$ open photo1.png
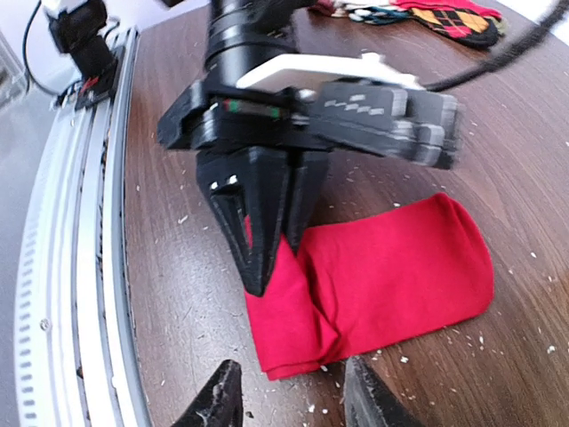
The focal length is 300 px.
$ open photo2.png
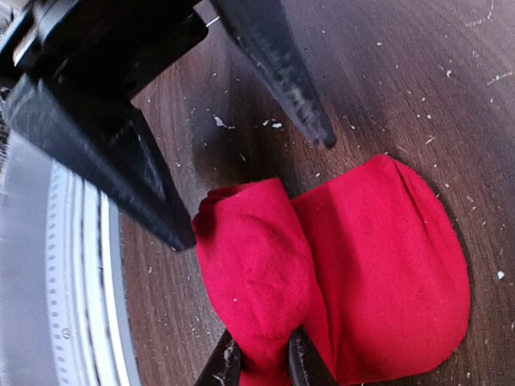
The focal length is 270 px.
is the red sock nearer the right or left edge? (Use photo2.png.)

right

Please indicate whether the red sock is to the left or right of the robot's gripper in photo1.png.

right

